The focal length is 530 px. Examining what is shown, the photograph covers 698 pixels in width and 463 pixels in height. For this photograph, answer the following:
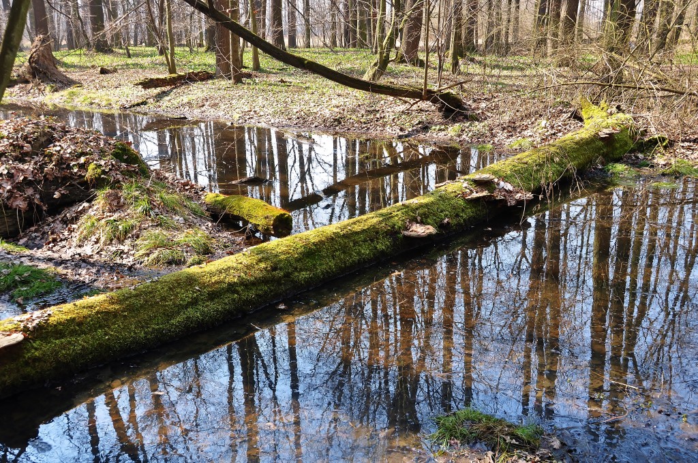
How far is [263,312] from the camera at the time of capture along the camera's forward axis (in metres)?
5.32

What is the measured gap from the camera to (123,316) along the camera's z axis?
4.48 m

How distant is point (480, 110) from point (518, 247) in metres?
8.62

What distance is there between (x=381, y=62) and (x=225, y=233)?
11524mm

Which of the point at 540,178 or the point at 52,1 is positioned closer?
the point at 52,1

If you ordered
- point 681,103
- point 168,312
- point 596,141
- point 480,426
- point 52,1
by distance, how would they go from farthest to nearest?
1. point 596,141
2. point 681,103
3. point 52,1
4. point 168,312
5. point 480,426

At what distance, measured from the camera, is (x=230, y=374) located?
430 cm

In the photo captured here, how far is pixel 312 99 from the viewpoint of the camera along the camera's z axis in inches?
692

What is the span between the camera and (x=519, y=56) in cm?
1780

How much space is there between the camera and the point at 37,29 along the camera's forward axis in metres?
28.6

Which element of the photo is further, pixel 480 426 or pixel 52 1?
pixel 52 1

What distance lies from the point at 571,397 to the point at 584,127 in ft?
28.9

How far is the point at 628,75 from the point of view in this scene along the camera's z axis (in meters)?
9.26

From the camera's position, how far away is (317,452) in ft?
11.2

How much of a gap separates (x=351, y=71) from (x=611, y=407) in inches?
770

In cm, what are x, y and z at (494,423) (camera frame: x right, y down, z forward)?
(99, 130, 358)

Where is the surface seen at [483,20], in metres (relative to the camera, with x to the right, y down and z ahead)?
(5.08, -7.98, 19.95)

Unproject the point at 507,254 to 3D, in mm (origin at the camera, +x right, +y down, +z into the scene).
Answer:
(1990, 295, 6645)

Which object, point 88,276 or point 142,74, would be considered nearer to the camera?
point 88,276

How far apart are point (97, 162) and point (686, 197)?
9.10m

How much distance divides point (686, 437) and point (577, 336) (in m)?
1.34

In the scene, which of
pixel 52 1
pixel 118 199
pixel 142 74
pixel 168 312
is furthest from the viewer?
pixel 142 74

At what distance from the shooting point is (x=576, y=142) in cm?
991
